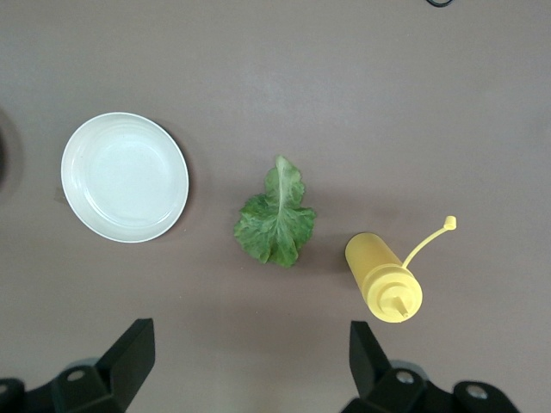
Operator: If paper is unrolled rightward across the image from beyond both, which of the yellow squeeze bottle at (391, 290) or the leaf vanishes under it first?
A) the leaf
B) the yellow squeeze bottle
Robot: A
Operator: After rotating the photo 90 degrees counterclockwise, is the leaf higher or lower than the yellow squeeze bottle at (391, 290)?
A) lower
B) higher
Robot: A
